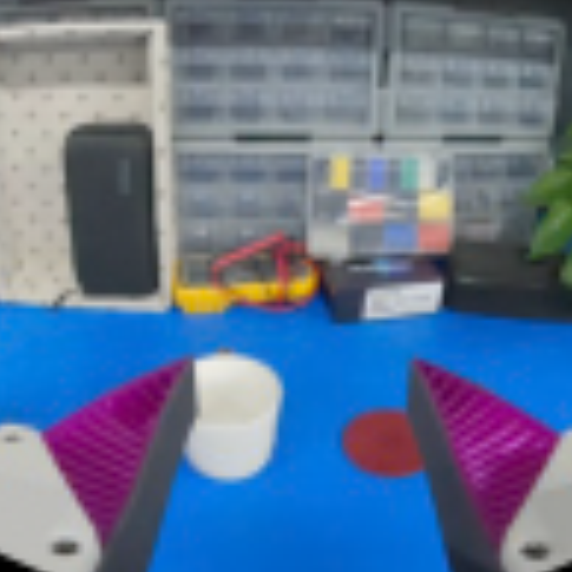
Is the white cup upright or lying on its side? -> The white cup is standing upright.
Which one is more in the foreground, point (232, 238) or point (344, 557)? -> Point (344, 557).
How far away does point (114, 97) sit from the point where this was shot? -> 57.9 cm.
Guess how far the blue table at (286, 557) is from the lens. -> 35.4 cm.
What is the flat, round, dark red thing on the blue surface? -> It looks like a flat red disc, perhaps a coaster.
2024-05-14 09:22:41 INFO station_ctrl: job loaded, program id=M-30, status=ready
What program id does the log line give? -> M-30
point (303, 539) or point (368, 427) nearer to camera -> Point (303, 539).
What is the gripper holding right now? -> Nothing that can be seen
